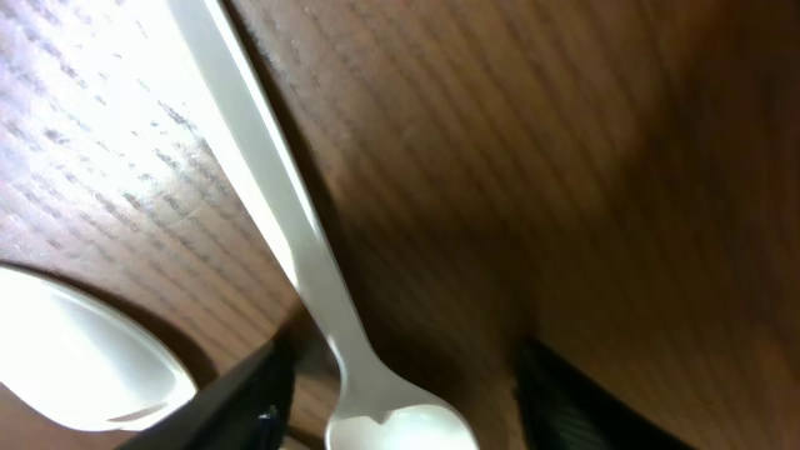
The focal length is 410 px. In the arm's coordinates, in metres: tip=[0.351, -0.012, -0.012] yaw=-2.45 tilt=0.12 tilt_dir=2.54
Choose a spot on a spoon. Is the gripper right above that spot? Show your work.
Spoon: pixel (390, 414)
Going straight down, the gripper lands at: (395, 372)
Error right in the picture ≈ -0.001 m
Error up in the picture ≈ -0.011 m
Picture right, in the arm's axes = (cos(yaw), sin(yaw)) = (cos(-2.45), sin(-2.45)) = (-0.770, -0.638)
Picture up, in the arm's axes = (-sin(yaw), cos(yaw)) = (0.638, -0.770)
Move = error right × picture right + error up × picture up = -0.001 × (-0.770, -0.638) + (-0.011) × (0.638, -0.770) = (-0.006, 0.009) m
Goal = tip + move = (0.351, -0.012) + (-0.006, 0.009) = (0.345, -0.003) m
Length of the move = √((-0.006)² + 0.009²) = 0.011 m
Lined up (within 0.02 m)? 0.011 < 0.02, so yes
